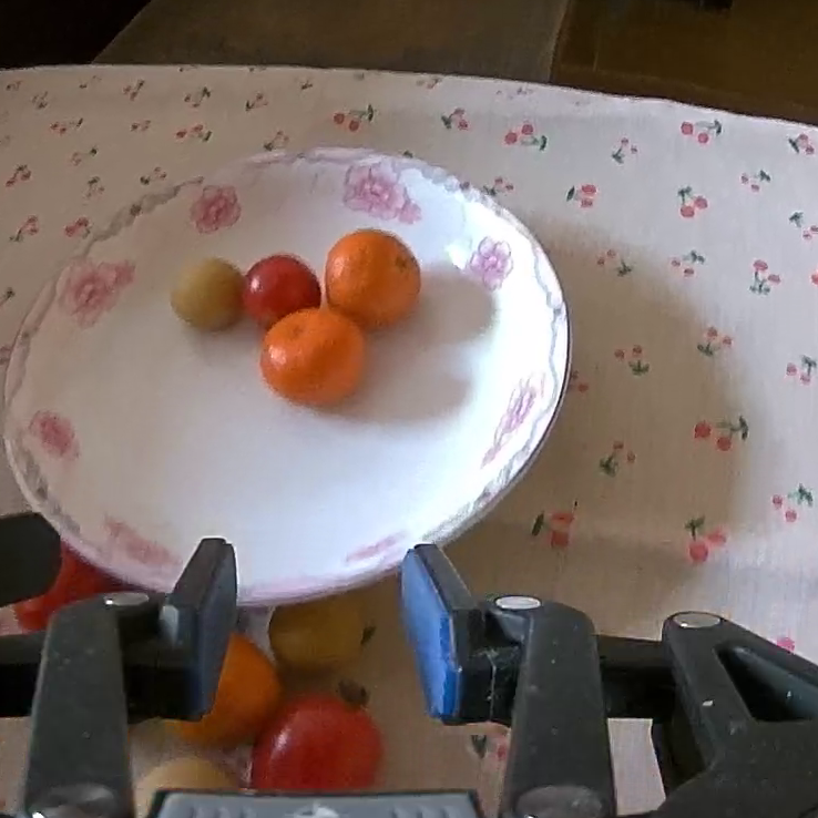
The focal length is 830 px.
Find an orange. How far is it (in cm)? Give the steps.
Pixel: (371, 273)
Edge pixels: (372, 229), (372, 328)
Apparent span = 328 - 229 = 99 px
Physical span ≈ 3.3 cm
Depth = focal length * physical span / apparent span = 830 * 3.3 / 99 = 27.7 cm
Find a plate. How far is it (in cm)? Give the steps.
Pixel: (150, 438)
Edge pixels: (16, 477), (556, 278)
Apparent span = sqrt((556 - 16)^2 + (477 - 278)^2) = 576 px
Physical span ≈ 18.2 cm
Depth = focal length * physical span / apparent span = 830 * 18.2 / 576 = 26.2 cm
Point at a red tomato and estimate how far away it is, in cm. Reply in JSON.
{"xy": [321, 743], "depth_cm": 19.0}
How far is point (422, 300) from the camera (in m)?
0.294
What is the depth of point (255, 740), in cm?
20.5
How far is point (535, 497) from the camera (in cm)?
24.8
